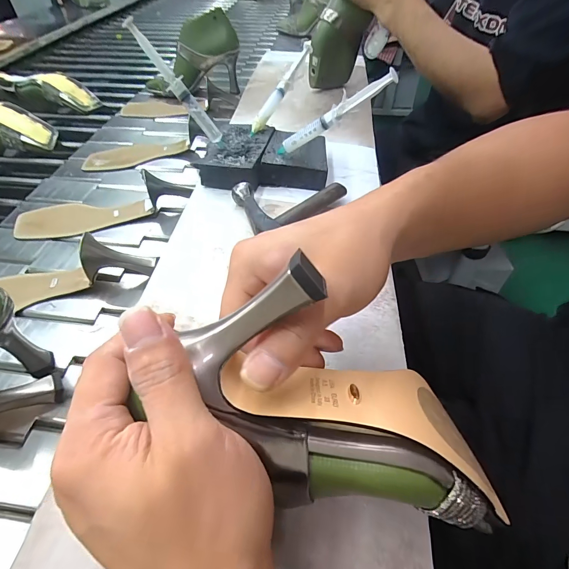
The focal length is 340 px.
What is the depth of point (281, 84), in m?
0.491
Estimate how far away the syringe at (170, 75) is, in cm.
42.0
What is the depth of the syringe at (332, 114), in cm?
39.7
